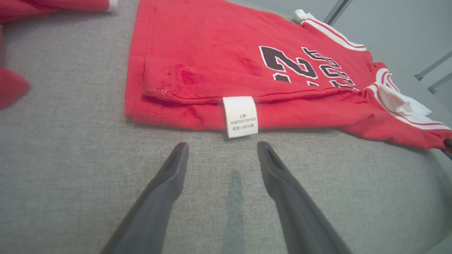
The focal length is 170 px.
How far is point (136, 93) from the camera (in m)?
0.113
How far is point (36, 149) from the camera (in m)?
0.093
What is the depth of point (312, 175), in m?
0.153
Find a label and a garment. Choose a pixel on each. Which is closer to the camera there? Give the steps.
Label: at (239, 105), depth ≈ 13.1 cm
Garment: at (217, 49), depth ≈ 18.1 cm
Comparison: 13.1 < 18.1
Closer: label
